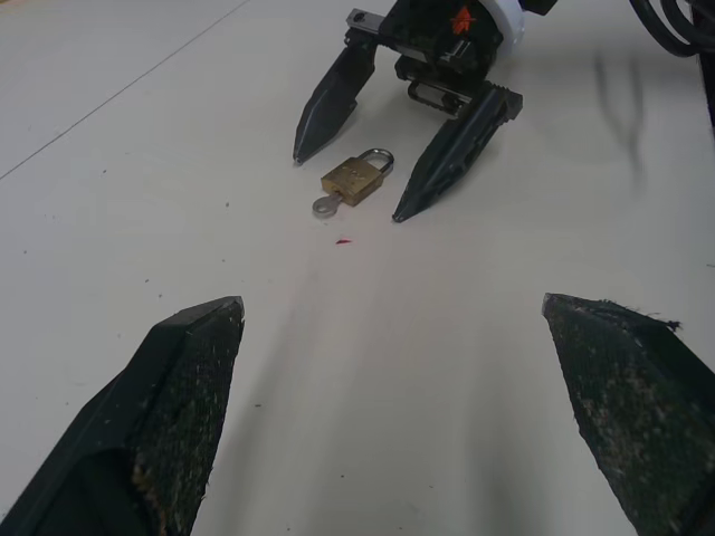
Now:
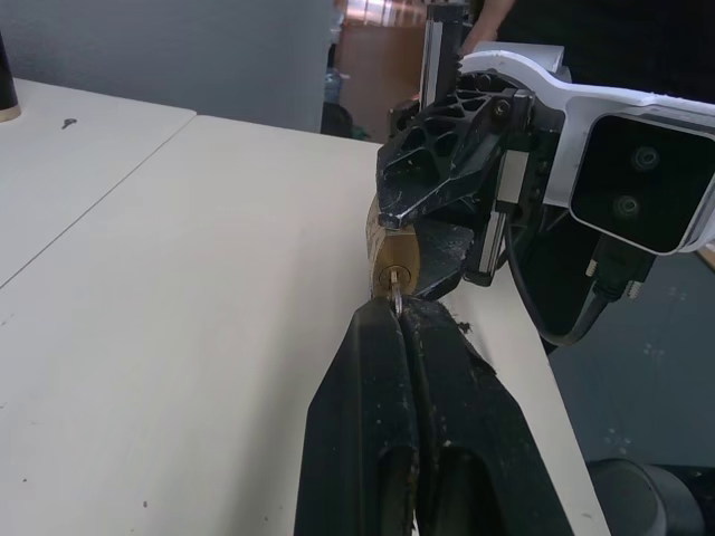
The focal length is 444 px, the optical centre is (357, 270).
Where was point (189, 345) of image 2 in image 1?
[284, 106]
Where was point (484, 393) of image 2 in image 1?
on the gripper
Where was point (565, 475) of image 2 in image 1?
[690, 233]
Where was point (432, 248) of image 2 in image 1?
moved
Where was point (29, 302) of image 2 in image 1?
[165, 80]
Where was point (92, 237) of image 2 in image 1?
[220, 38]
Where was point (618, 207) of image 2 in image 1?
moved
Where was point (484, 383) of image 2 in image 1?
on the gripper
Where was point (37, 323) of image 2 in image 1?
[168, 93]
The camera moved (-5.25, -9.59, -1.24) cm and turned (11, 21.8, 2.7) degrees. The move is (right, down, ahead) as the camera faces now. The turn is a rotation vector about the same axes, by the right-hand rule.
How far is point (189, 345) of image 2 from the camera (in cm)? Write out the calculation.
Same point in image 1: (284, 106)
Lens distortion: small
With the camera's turn undone = (284, 106) rotated by (-11, -21.8, -2.7) degrees = (91, 190)
Parallax in y = 190 - 345 = -155 px
Pixels from centre = 190 - 270 = -80 px
Depth = (focal length × move down - pixels from centre × move ahead) / parallax = (444 × (-9.59) - (-80) × (-1.24)) / (-155) = (-4257.96 - 99.2) / (-155) = -4357.16 / (-155) = 28.1 cm
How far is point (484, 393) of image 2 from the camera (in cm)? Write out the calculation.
Same point in image 1: it moves with the camera, so can't triangulate
Estimated depth ≈ 6.6 cm
